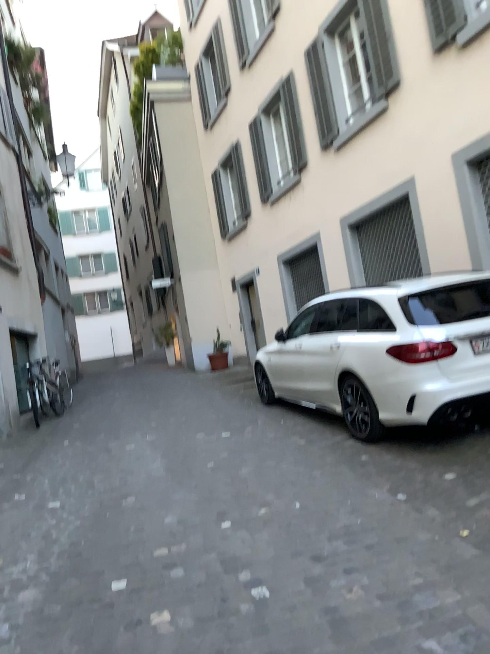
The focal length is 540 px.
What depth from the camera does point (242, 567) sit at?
2.97m

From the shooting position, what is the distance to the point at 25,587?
3.05m

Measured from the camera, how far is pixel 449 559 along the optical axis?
279 cm

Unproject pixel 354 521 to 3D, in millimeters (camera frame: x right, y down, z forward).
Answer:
(700, 1268, 3434)

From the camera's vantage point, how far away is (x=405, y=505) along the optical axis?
356cm

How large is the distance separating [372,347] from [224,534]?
2.17 m

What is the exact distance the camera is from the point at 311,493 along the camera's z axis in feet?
13.2

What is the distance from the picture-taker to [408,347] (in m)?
4.46

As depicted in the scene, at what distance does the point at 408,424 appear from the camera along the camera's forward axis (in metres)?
4.48

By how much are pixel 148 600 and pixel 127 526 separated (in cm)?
110

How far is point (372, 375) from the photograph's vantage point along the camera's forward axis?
4727mm

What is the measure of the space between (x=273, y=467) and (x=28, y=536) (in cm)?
203

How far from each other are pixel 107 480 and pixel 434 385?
2.99m

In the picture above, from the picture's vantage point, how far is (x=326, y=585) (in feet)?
8.77

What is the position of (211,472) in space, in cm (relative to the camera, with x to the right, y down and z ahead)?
(-29, 136, 485)

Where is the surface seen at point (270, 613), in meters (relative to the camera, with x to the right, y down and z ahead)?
(0.12, 1.33, 2.48)
